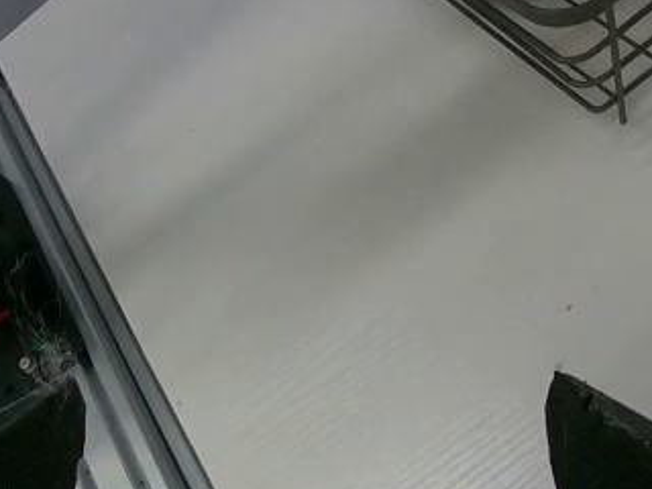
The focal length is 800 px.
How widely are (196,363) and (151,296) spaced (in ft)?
0.210

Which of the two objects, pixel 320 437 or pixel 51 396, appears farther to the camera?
pixel 320 437

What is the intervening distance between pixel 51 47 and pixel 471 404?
0.495m

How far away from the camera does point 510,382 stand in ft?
1.270

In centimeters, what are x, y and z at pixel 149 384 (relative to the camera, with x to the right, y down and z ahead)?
(-10.7, 8.5, 47.9)

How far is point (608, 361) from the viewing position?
0.372 metres

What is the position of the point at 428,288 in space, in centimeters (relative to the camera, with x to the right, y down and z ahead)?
(5.6, 2.4, 43.0)

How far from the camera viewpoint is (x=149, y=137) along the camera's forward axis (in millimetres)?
582

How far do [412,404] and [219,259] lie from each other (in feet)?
0.539

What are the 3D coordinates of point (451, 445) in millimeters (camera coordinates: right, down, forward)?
(61, 98, 384)

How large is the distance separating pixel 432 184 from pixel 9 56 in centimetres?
44.5

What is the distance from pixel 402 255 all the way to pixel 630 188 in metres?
0.124

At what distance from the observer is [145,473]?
448 mm

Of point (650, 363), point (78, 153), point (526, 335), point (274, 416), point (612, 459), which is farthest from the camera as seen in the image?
point (78, 153)

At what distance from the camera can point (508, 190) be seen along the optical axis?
0.438 m

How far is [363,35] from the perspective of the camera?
21.20 inches

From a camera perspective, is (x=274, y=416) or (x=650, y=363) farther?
(x=274, y=416)

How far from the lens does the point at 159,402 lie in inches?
18.50

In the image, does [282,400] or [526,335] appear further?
[282,400]

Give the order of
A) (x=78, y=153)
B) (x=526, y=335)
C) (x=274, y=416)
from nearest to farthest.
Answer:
1. (x=526, y=335)
2. (x=274, y=416)
3. (x=78, y=153)

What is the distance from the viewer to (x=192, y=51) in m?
0.606

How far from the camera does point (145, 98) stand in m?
0.603

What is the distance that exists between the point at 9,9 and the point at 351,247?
1.641ft
